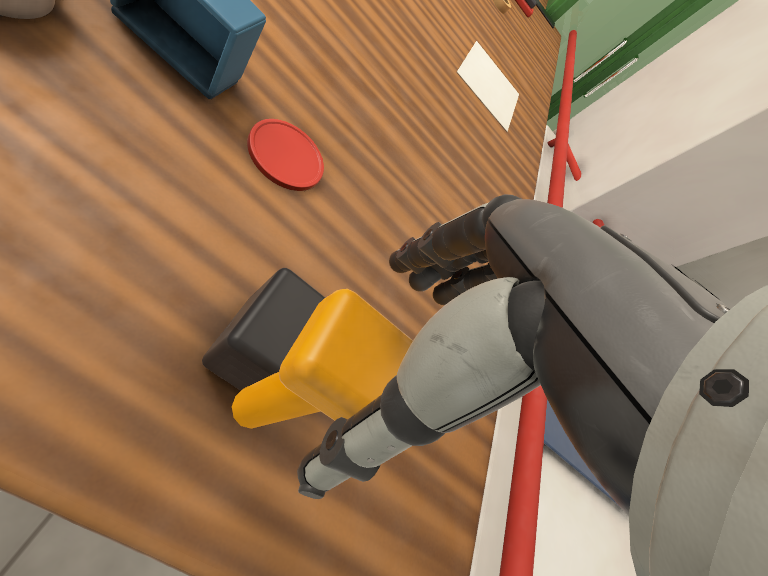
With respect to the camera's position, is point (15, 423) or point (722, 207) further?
point (722, 207)

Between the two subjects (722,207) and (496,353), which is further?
(722,207)

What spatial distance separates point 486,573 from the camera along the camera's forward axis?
550 millimetres

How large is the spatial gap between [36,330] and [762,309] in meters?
0.397

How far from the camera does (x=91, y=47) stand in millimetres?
398

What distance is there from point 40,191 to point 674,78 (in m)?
1.585

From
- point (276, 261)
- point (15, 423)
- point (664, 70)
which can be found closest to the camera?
point (15, 423)

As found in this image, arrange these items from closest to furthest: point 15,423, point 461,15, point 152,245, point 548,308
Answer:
point 548,308, point 15,423, point 152,245, point 461,15

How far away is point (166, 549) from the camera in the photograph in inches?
11.55

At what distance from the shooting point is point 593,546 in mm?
720

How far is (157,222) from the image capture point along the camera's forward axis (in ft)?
1.231

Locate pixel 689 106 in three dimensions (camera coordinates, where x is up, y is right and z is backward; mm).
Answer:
(494, 832, -1036)

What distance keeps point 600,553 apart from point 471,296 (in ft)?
2.981

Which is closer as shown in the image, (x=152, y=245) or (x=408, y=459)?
(x=152, y=245)

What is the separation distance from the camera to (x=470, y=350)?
0.252ft

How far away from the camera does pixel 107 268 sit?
1.100 ft

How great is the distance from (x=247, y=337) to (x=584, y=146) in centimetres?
143.3

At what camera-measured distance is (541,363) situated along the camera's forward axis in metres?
0.067

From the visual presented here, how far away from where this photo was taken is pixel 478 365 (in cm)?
7.6

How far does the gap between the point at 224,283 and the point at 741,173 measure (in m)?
1.199

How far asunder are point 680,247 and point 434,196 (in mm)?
884

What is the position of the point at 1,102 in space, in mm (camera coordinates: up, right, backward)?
(161, -333, -331)

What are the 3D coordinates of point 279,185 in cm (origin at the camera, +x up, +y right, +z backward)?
(13.0, -13.2, -48.2)
